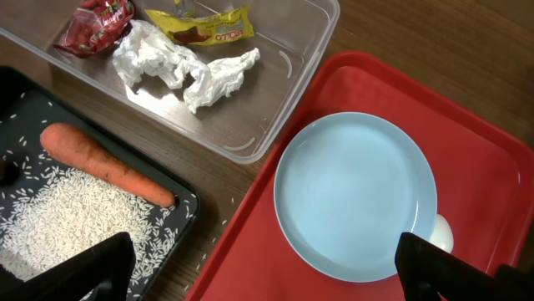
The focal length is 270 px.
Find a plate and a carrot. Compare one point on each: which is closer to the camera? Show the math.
Plate: pixel (356, 196), depth ~ 31.6 cm
Carrot: pixel (69, 145), depth ~ 27.4 cm
Depths: 27.4 < 31.6
Closer to the camera: carrot
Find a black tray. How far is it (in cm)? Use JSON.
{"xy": [28, 101], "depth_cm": 31.4}
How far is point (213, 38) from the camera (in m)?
0.325
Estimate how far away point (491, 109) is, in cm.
35.7
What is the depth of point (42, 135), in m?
0.273
